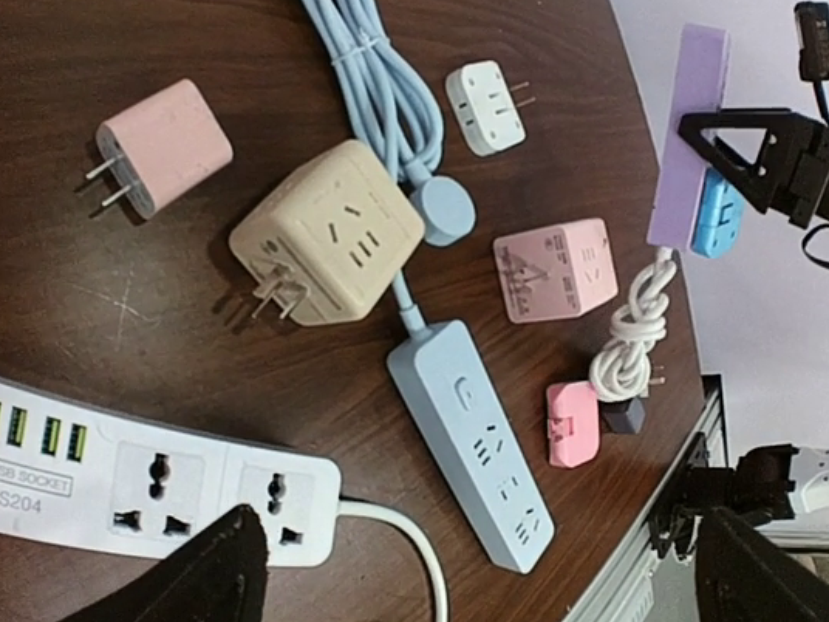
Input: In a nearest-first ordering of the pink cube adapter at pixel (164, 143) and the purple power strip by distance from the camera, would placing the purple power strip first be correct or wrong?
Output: wrong
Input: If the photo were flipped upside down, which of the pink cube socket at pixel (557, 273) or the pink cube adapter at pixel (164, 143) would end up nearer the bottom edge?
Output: the pink cube adapter
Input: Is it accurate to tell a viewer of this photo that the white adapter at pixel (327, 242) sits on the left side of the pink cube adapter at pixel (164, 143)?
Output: no
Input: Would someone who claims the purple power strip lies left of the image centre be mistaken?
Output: yes
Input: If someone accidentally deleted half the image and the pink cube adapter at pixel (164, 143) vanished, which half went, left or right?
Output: left
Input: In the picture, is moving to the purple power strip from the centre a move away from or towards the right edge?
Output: towards
